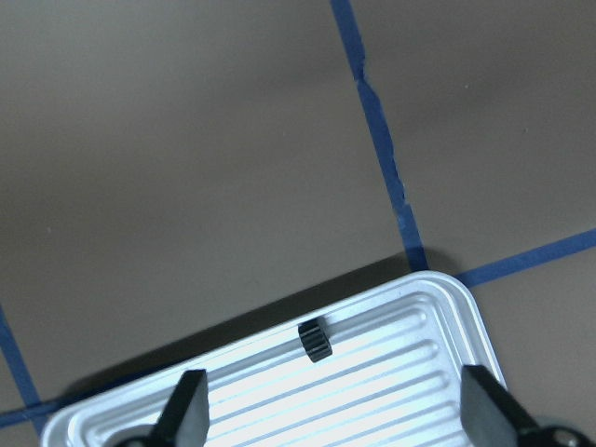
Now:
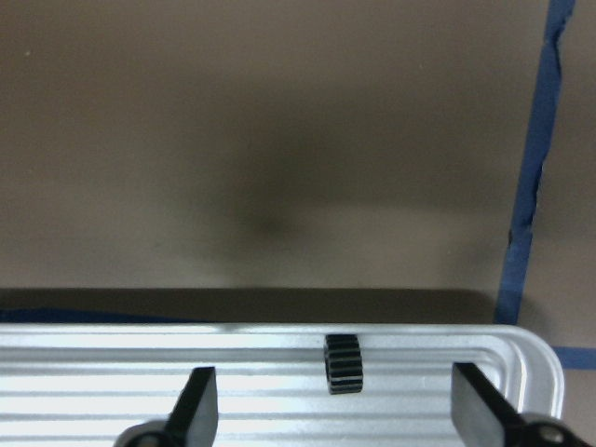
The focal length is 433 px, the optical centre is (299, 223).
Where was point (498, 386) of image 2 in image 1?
[436, 315]
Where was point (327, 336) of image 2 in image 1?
[299, 326]
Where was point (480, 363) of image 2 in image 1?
[416, 304]
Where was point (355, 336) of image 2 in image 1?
[317, 319]
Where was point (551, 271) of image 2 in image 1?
[435, 223]
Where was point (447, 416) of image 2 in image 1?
[405, 350]
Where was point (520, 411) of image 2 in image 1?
[458, 326]
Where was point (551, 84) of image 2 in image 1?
[375, 105]
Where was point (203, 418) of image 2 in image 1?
on the gripper
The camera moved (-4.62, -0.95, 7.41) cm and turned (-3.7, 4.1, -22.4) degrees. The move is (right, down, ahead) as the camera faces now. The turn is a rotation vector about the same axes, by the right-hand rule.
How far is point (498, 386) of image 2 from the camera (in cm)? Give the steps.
In image 1: (436, 315)
Lens distortion: small
Without the rotation = (436, 315) rotated by (3.7, -4.1, 22.4) degrees = (363, 323)
Parallax in x = 363 − 498 = -135 px
Pixels from centre = 363 − 299 = 64 px
Depth = (focal length × move right − pixels from centre × move ahead) / parallax = (433 × (-4.62) − 64 × 7.41) / (-135) = (-2000.46 − 474.24) / (-135) = -2474.7 / (-135) = 18.3 cm
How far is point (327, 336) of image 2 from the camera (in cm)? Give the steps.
In image 1: (299, 326)
Lens distortion: small
Without the rotation = (299, 326) rotated by (3.7, -4.1, 22.4) degrees = (235, 284)
Parallax in x = 235 − 327 = -92 px
Pixels from centre = 235 − 299 = -64 px
Depth = (focal length × move right − pixels from centre × move ahead) / parallax = (433 × (-4.62) − (-64) × 7.41) / (-92) = (-2000.46 − (-474.24)) / (-92) = -1526.22 / (-92) = 16.6 cm
